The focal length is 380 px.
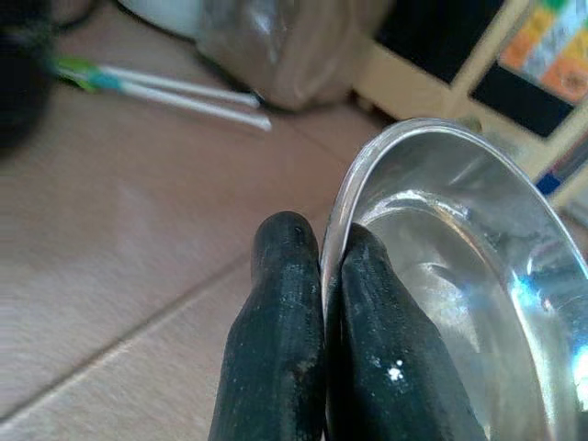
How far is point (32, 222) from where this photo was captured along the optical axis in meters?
0.145

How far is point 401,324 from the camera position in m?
0.060

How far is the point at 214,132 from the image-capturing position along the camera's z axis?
0.240 meters

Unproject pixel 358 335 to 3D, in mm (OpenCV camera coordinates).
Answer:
(10, 19, 61)

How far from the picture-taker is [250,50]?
0.268 meters

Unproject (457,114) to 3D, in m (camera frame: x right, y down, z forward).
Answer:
(0.134, -0.088, 0.309)

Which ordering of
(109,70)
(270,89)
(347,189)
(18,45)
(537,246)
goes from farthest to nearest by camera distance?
1. (270,89)
2. (109,70)
3. (537,246)
4. (18,45)
5. (347,189)

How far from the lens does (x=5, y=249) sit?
0.133m

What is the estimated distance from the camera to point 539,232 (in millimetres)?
173

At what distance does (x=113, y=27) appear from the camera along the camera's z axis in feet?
0.954

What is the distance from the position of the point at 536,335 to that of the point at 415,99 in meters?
0.218

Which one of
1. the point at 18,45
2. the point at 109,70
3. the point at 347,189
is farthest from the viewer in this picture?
the point at 109,70

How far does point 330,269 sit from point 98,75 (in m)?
0.214

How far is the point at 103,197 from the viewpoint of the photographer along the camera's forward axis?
16.7cm

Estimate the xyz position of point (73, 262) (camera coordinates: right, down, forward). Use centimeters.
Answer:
(-8.4, 1.6, 13.9)

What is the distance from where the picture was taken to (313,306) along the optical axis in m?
0.064

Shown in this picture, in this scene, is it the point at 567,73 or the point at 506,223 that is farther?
the point at 567,73

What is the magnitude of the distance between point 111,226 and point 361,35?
0.762ft

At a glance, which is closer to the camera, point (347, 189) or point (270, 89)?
point (347, 189)

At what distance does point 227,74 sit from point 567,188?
0.288 meters

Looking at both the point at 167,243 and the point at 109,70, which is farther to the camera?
the point at 109,70

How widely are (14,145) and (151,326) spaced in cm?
10.0

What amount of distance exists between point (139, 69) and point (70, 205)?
0.474 feet
